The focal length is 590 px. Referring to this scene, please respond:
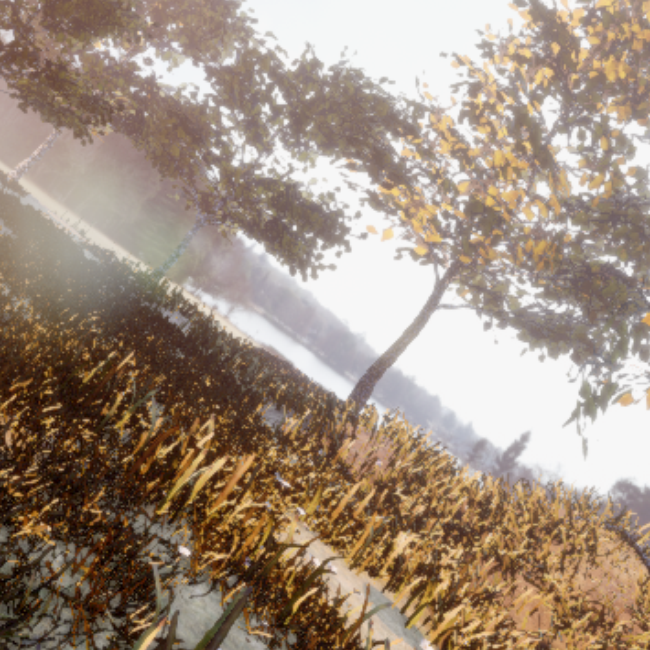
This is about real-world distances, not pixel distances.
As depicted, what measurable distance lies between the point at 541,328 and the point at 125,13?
3264 centimetres

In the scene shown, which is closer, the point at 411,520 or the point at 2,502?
the point at 2,502

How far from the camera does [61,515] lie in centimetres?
559

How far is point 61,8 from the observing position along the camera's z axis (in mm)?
15317

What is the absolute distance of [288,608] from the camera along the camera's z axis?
772 cm

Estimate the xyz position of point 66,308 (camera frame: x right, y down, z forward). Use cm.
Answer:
(-586, -40, 1261)

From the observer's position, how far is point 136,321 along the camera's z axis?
1748cm

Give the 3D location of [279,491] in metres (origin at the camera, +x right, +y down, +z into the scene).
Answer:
(-1.01, 3.29, 12.21)

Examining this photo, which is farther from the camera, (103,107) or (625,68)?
(625,68)

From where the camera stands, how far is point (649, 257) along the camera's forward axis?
3499cm

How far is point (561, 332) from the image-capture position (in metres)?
38.3

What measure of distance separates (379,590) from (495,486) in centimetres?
973

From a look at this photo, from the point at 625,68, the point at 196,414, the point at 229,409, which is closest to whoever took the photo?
the point at 196,414

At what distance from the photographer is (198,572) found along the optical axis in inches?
288

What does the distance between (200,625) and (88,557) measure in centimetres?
140

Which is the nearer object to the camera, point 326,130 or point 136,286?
point 136,286

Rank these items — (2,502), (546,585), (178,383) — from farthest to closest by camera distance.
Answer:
(546,585) > (178,383) > (2,502)

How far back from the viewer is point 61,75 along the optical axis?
16.1 metres

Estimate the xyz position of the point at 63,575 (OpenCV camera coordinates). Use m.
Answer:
(-2.31, 2.16, 5.10)

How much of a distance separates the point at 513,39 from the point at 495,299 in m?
17.1

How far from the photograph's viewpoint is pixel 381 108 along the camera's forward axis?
34.3 metres

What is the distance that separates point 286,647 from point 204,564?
1.35 metres

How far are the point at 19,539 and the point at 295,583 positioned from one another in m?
4.10
